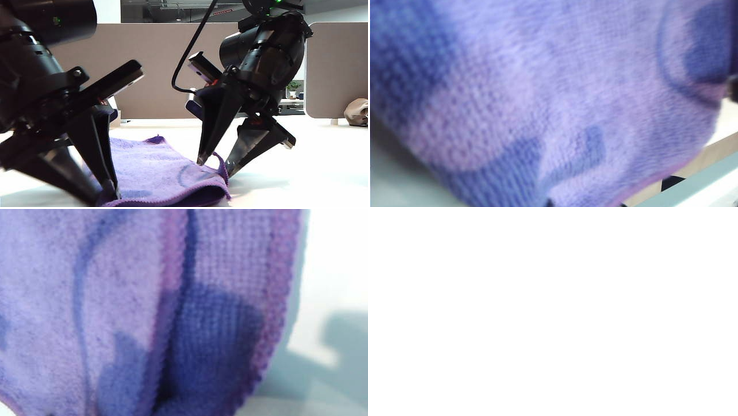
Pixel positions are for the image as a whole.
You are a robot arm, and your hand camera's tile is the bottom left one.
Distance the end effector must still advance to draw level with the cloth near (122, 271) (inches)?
0.7
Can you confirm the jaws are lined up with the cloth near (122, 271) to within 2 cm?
No
